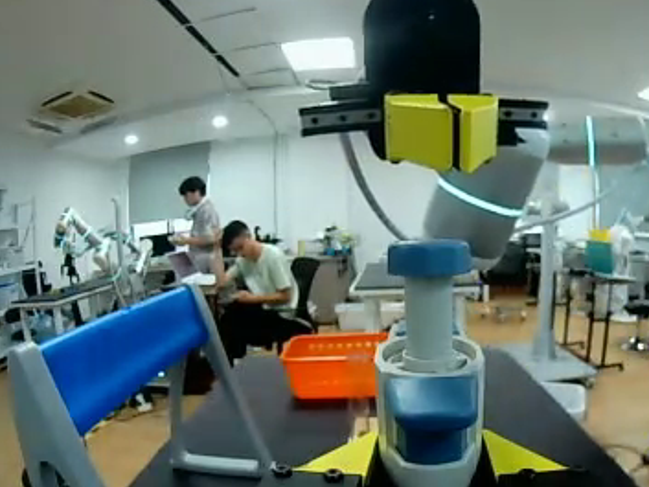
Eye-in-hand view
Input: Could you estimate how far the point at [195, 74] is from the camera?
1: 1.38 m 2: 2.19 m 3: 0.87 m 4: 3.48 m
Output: 4: 3.48 m
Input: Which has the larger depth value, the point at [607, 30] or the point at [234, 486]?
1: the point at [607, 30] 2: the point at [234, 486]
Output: 1: the point at [607, 30]
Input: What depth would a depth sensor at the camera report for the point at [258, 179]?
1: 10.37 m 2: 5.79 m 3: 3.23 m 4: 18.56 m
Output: 2: 5.79 m
